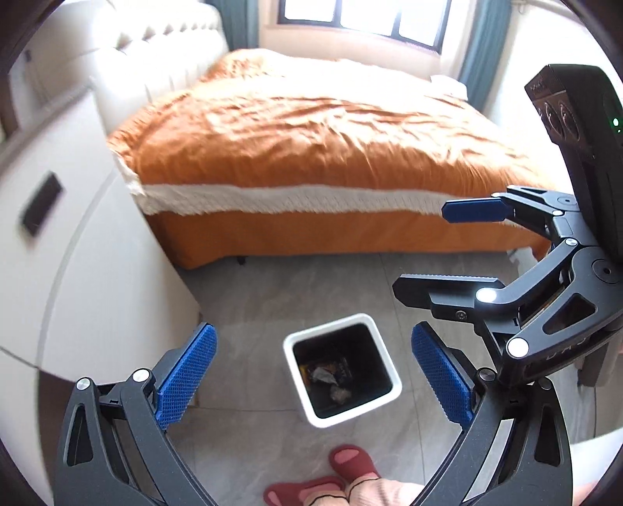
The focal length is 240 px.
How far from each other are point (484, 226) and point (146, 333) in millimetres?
1085

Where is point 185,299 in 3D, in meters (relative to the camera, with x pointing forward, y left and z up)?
(0.603, 0.355, -0.109)

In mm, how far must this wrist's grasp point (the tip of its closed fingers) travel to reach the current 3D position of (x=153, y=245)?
459

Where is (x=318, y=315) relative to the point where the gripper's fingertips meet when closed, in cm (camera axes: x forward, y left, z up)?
(70.0, -2.5, -15.9)

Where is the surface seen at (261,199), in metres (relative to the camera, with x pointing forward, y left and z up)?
(0.574, 0.124, 0.151)

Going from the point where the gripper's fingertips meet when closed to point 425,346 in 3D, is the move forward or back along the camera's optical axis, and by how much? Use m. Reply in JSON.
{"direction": "back", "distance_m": 0.038}

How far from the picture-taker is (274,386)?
0.676 meters

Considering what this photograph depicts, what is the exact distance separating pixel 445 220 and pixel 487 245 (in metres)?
0.379

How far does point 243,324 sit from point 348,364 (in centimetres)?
37.7

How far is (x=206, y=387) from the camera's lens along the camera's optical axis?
64.3 cm

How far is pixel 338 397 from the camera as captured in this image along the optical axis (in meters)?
0.618

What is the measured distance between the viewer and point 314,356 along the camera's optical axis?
2.234 ft

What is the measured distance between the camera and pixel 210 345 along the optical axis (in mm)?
104

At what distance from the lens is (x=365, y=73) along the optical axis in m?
1.202

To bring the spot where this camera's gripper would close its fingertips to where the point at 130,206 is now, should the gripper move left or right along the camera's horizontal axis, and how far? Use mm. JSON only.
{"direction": "left", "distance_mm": 331}

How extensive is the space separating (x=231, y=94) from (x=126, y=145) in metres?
0.484

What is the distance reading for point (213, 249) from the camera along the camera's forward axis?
2.377 feet

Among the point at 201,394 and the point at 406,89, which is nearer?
the point at 201,394

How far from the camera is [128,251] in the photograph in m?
0.336

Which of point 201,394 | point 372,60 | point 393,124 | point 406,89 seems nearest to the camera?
point 201,394

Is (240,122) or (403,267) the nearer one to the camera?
(240,122)

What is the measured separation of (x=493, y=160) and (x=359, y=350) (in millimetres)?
813

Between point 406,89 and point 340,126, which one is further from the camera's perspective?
point 406,89

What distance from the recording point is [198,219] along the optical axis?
0.596 m

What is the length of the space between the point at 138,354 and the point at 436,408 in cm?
88.9

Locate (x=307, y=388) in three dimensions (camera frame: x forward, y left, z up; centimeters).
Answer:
(62.6, 1.2, -37.2)

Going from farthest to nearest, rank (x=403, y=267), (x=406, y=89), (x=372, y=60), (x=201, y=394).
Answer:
1. (x=372, y=60)
2. (x=406, y=89)
3. (x=403, y=267)
4. (x=201, y=394)
